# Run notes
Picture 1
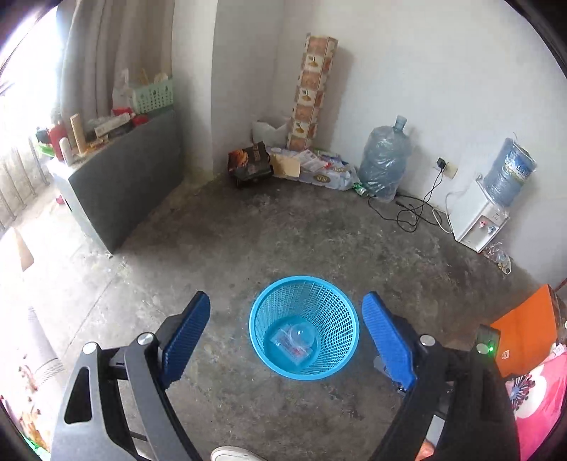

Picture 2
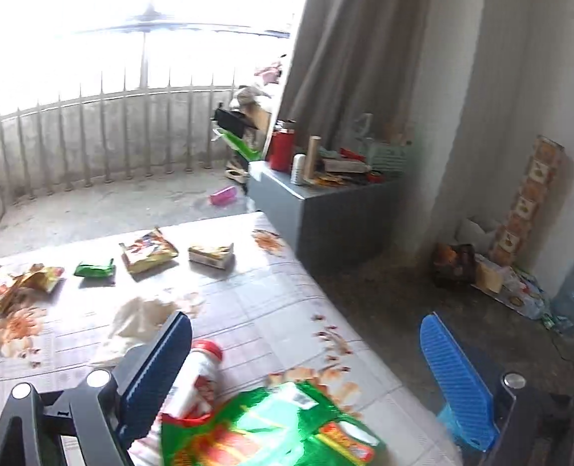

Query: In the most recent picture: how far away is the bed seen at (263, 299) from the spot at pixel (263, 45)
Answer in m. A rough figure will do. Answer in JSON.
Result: {"answer_m": 2.02}
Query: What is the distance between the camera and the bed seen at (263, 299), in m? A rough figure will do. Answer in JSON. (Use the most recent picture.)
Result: {"answer_m": 0.47}
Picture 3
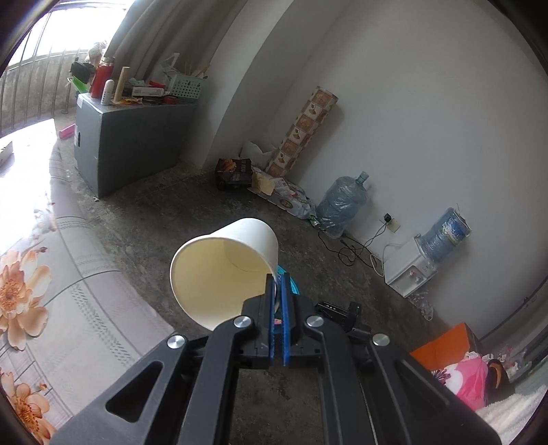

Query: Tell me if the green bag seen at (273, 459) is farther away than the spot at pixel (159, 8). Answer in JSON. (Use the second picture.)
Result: {"answer": false}
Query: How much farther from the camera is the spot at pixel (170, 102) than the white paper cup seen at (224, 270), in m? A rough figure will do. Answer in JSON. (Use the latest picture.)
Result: {"answer_m": 0.61}
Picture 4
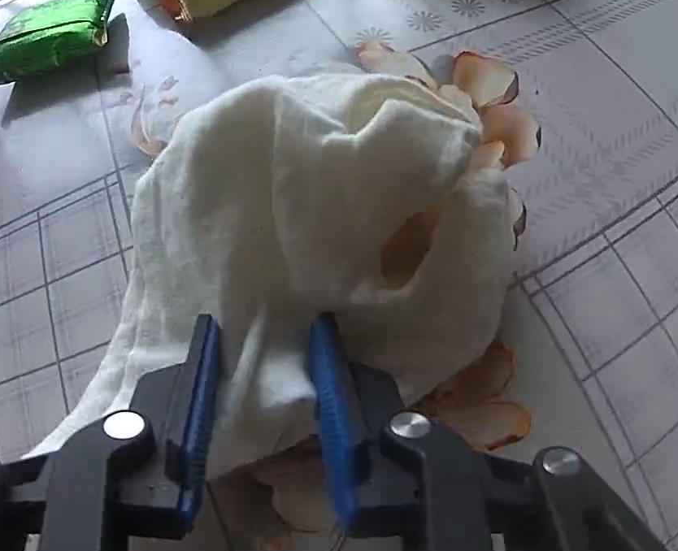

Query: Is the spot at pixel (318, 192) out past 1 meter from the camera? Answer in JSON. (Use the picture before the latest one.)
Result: {"answer": true}
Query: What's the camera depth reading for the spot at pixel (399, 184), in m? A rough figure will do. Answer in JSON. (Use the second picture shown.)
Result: {"answer_m": 1.26}
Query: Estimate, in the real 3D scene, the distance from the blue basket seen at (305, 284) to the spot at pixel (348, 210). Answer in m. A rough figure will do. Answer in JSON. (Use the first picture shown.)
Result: {"answer_m": 0.65}
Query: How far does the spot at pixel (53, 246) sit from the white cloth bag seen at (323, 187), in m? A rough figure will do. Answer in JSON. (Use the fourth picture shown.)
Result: {"answer_m": 0.11}
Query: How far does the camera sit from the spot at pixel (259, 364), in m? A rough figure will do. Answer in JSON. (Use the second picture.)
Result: {"answer_m": 0.37}
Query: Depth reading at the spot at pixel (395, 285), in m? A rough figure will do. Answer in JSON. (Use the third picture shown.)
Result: {"answer_m": 1.38}
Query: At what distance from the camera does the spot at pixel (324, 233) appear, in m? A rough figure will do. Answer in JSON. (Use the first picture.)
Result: {"answer_m": 0.93}
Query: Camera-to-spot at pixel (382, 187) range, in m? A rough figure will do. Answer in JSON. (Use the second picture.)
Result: {"answer_m": 1.17}
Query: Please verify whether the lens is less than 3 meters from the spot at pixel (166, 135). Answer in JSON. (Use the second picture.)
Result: {"answer": true}
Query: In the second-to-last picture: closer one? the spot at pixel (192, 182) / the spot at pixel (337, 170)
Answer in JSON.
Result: {"answer": "spot at pixel (192, 182)"}
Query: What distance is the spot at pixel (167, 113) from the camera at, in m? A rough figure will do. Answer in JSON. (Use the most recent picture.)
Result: {"answer_m": 0.18}
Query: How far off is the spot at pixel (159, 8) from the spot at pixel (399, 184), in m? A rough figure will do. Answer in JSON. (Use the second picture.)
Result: {"answer_m": 1.89}
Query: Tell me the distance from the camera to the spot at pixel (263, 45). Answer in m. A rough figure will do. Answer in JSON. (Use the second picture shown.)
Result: {"answer_m": 1.89}
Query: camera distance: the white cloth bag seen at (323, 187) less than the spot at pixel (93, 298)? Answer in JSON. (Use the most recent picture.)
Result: {"answer": true}
